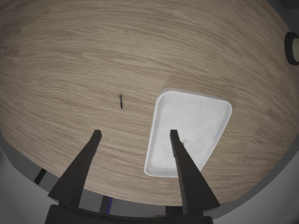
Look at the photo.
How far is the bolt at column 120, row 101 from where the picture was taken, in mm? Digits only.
210
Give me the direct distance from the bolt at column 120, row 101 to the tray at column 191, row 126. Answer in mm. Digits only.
143
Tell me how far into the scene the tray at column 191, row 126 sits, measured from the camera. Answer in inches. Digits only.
9.1
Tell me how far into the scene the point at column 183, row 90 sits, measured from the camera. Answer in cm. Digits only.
19.8
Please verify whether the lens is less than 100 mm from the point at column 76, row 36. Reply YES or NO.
NO
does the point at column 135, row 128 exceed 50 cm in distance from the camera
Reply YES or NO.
NO
